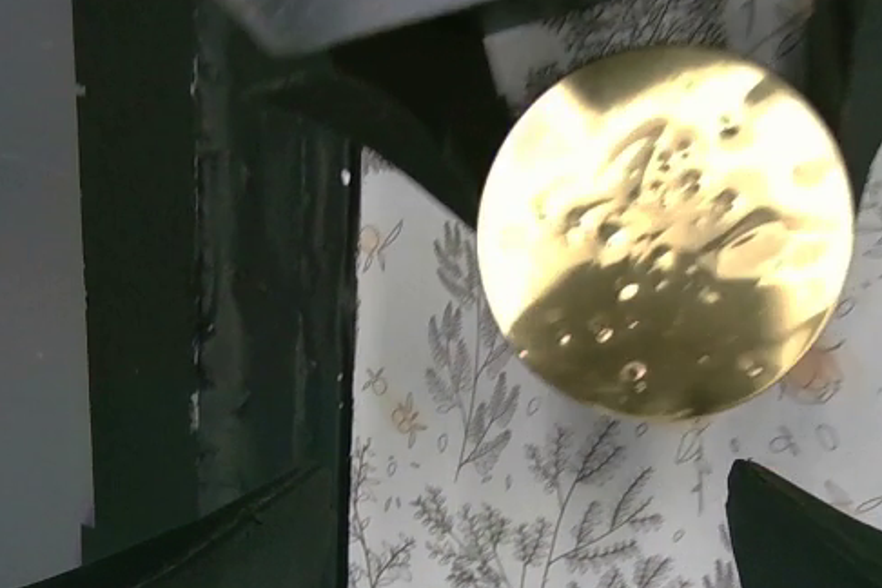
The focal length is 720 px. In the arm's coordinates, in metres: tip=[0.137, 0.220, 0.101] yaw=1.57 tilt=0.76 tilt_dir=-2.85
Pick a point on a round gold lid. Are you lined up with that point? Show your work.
Round gold lid: at (666, 211)
Where the gripper would land, going straight down: (606, 404)
Gap right in the picture ~ 0.025 m
Gap up in the picture ~ 0.056 m
Picture right, in the arm's axes = (cos(yaw), sin(yaw)) = (cos(1.57), sin(1.57)) = (0.001, 1.000)
Picture up, in the arm's axes = (-sin(yaw), cos(yaw)) = (-1.000, 0.001)
Move = gap right * picture right + gap up * picture up = 0.025 * (0.001, 1.000) + 0.056 * (-1.000, 0.001) = (-0.056, 0.025) m
New position = tip + move = (0.137, 0.220) + (-0.056, 0.025) = (0.081, 0.245) m
Length of the move = sqrt((-0.056)**2 + 0.025**2) = 0.061 m
Lined up (within 0.02 m)? 0.061 >= 0.02, so no
